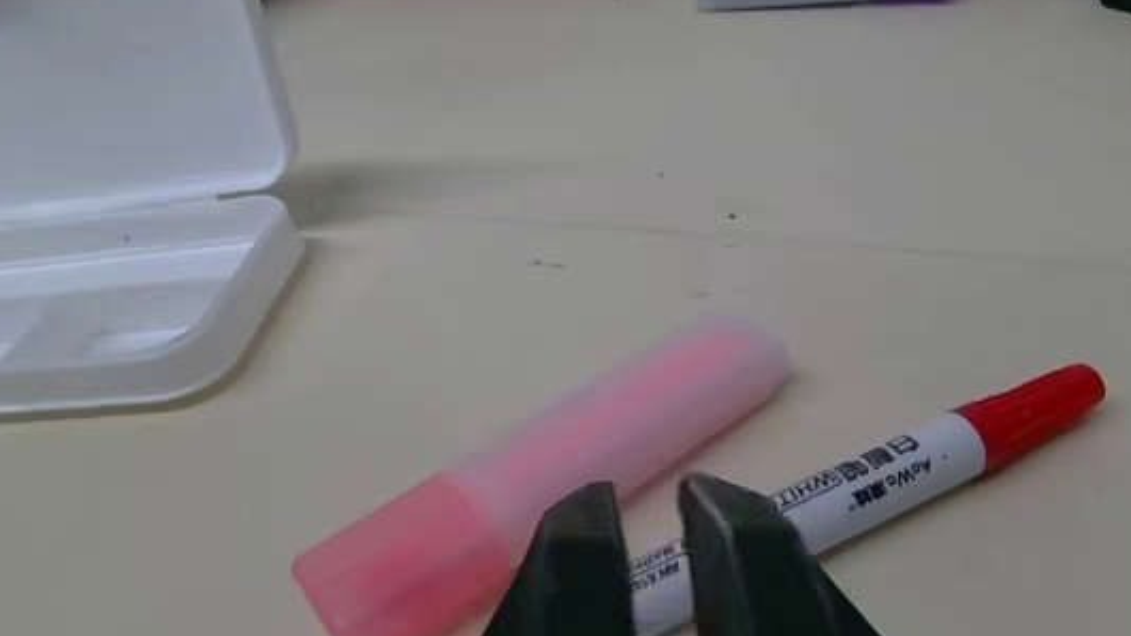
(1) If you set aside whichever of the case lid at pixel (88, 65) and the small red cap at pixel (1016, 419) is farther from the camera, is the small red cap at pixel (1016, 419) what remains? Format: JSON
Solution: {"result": "yes"}
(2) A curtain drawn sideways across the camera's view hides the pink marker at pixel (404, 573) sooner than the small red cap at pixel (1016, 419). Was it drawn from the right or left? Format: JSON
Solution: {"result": "left"}
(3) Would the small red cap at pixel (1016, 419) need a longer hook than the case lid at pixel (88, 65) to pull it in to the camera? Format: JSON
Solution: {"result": "no"}
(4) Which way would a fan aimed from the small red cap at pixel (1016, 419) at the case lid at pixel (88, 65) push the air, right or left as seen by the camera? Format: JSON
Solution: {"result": "left"}
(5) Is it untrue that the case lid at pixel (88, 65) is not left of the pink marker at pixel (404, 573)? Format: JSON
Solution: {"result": "yes"}
